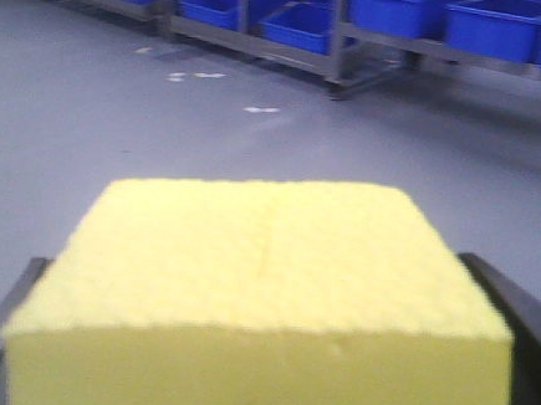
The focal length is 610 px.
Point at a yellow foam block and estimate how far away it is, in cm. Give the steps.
Pixel: (260, 311)
Endpoints: (13, 313), (500, 313)
Apparent size = 500 − 13 = 487 px
Physical size ≈ 6.3 cm
Depth = focal length × physical size / apparent size = 610 × 6.3 / 487 = 7.9 cm
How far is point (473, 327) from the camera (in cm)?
7.7
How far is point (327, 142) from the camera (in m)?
2.416
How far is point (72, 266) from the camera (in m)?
0.087
